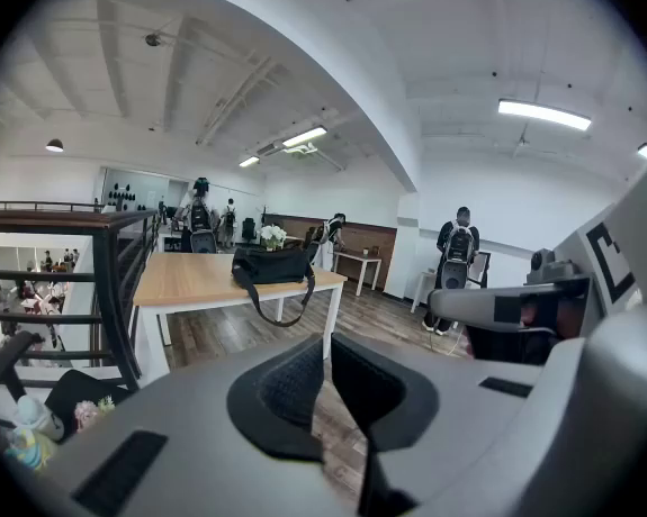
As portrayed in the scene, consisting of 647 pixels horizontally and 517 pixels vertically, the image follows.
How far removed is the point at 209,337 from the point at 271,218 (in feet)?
16.914

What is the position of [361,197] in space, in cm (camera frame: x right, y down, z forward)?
(89.7, -143.6, 377.5)

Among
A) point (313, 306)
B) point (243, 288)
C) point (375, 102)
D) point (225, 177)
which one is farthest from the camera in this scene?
point (225, 177)

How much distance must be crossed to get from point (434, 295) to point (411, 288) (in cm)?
342.7

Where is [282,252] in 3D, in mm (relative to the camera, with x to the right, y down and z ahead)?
(-220, -33, 905)

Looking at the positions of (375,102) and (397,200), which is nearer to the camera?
(375,102)

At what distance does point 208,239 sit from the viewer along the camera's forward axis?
65.43 inches

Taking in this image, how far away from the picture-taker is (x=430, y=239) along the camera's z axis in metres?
2.861

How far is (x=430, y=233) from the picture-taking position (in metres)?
2.857

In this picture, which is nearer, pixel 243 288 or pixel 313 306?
pixel 243 288

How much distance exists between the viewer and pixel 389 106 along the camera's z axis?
1426 mm

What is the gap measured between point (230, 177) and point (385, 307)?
6.542m

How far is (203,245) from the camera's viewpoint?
64.33 inches

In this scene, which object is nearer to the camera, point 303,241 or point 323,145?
point 323,145

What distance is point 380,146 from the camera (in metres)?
1.627

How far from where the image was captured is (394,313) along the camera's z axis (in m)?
2.549

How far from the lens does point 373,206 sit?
11.881 ft

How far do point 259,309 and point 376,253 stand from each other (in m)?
3.243

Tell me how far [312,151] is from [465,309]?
3836mm

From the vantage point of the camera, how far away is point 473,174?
2.219 m

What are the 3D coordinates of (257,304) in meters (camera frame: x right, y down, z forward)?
(-0.297, 0.206, 0.723)

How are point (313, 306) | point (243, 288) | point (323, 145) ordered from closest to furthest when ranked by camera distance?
point (243, 288)
point (313, 306)
point (323, 145)

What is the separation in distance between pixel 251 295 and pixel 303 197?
4.688m
